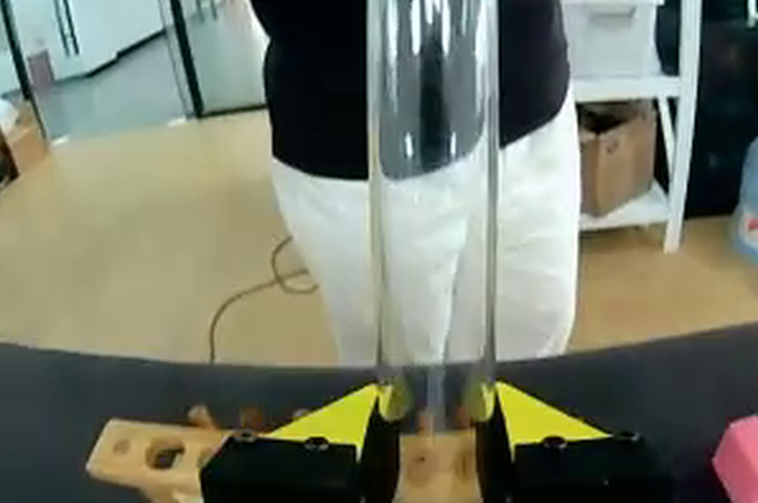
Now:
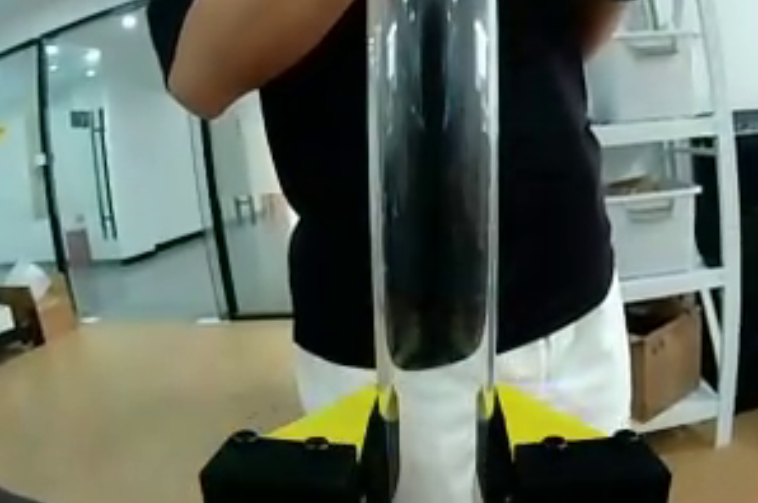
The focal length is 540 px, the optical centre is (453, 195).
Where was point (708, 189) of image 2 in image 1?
[671, 0]
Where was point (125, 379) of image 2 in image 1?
[100, 194]
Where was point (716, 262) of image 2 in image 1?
[674, 72]
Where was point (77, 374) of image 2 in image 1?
[55, 201]
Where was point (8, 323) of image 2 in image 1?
out of view
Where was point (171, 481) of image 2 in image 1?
[158, 287]
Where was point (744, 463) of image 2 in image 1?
[689, 274]
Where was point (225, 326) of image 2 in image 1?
[192, 125]
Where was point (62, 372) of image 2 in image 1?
[40, 201]
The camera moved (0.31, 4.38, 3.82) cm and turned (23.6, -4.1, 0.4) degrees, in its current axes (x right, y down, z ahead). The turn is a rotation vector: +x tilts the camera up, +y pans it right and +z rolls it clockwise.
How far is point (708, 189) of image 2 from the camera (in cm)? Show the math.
In image 1: (671, 0)
Lens distortion: too large to triangulate
Depth by eye: about 158.1 cm
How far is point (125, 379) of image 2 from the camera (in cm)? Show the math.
In image 1: (100, 194)
Lens distortion: too large to triangulate
Depth by eye: about 232.0 cm
